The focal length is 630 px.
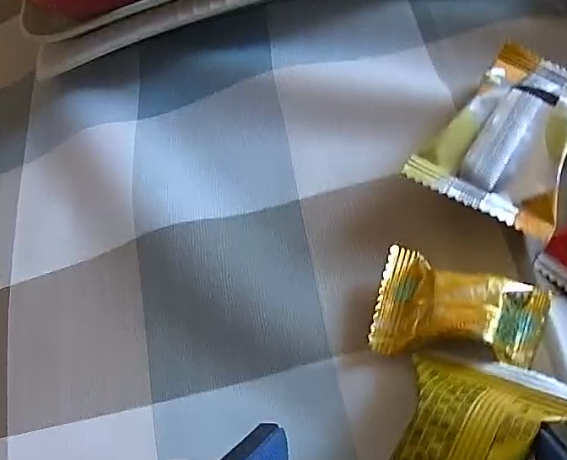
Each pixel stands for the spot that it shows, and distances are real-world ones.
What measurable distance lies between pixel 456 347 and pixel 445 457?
4.0cm

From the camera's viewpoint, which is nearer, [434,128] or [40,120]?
[434,128]

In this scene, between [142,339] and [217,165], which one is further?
[217,165]

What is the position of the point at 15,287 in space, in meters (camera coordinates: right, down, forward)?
(-0.111, 0.021, 0.240)

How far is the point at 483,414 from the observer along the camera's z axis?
0.147 m

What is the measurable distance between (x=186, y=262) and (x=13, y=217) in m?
0.095

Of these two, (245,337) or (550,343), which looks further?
(245,337)

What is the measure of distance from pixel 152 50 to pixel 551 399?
0.231 m

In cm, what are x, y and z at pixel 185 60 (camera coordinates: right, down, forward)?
(-4.6, -7.7, 27.7)

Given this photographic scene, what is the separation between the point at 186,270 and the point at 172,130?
6.7 centimetres

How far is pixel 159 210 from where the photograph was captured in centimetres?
23.6

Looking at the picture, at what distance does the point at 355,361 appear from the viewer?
0.188 m

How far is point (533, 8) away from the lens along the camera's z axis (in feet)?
0.800

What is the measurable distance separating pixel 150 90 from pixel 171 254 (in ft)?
0.287

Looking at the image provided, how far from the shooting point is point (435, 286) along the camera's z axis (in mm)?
180

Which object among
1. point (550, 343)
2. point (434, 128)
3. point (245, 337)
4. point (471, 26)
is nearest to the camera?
point (550, 343)

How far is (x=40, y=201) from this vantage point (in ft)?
0.849

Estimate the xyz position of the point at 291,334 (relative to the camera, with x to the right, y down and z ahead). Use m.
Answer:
(0.002, 0.033, 0.198)

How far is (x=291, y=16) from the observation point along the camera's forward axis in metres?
0.273

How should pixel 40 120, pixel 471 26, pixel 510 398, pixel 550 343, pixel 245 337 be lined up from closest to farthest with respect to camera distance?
1. pixel 510 398
2. pixel 550 343
3. pixel 245 337
4. pixel 471 26
5. pixel 40 120

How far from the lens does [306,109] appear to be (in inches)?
9.56

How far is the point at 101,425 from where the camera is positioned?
0.200 meters

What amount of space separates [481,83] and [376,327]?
96mm
